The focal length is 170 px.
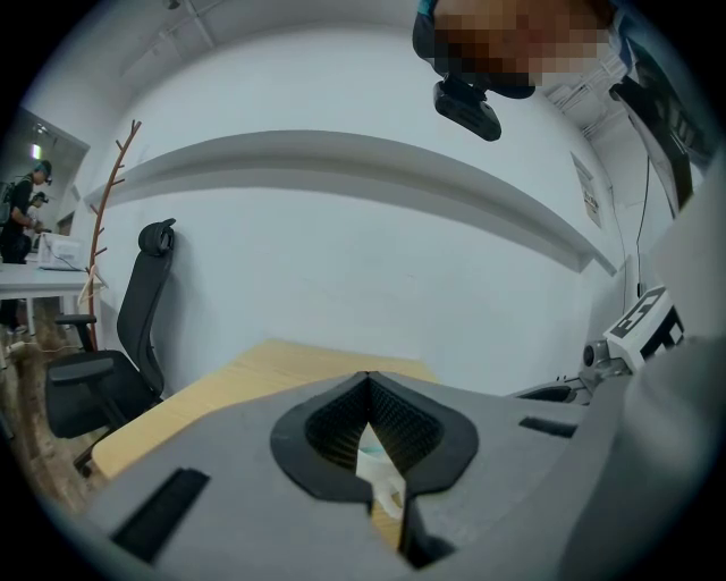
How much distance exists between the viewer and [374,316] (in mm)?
640

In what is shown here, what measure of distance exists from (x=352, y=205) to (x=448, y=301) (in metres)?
0.54

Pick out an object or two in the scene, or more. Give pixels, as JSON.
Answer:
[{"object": "cup", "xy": [374, 466]}]

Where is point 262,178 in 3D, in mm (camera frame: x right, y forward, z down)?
(-435, 592, -478)

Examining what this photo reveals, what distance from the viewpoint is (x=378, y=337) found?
25.32 inches

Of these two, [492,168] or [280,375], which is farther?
[492,168]

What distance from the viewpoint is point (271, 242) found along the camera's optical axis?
605 millimetres

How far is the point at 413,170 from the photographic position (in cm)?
60.5

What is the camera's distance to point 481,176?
0.52 meters

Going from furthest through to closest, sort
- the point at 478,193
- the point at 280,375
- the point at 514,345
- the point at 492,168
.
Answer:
the point at 514,345 → the point at 478,193 → the point at 492,168 → the point at 280,375

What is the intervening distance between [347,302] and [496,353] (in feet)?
2.48

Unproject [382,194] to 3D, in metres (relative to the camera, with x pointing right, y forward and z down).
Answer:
(0.073, 0.631, -0.384)

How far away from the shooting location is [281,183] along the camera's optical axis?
60.0 cm

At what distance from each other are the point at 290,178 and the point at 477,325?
101.4 cm

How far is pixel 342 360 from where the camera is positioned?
21.64 inches

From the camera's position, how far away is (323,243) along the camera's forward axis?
2.035 ft

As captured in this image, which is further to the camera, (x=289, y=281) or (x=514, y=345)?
(x=514, y=345)

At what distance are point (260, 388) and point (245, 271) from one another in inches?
18.92
